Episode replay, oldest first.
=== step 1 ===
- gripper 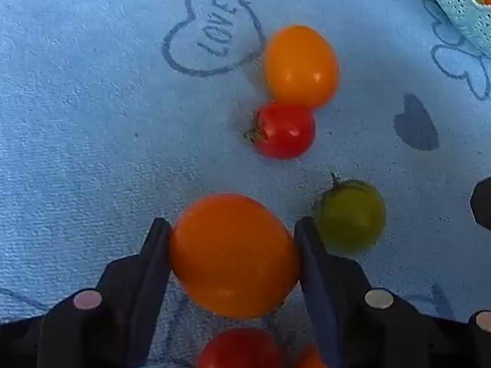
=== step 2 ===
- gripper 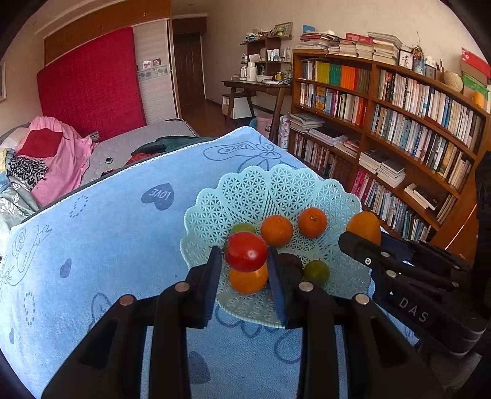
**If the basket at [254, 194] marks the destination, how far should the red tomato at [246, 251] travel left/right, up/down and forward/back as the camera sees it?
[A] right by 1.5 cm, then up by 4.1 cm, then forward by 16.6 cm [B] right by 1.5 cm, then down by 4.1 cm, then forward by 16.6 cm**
A

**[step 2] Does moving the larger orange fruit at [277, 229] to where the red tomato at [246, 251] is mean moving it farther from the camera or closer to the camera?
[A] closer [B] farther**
A

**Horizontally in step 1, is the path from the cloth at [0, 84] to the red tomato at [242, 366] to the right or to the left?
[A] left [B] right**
B

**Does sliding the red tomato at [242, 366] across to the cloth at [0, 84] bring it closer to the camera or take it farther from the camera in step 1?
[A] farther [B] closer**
A

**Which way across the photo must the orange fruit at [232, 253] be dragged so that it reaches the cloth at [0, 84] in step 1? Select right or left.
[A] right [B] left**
B

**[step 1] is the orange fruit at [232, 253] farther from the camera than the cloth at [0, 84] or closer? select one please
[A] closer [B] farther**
A

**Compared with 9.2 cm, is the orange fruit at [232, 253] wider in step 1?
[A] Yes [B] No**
B

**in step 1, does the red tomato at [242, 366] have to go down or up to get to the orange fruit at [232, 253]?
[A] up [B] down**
A

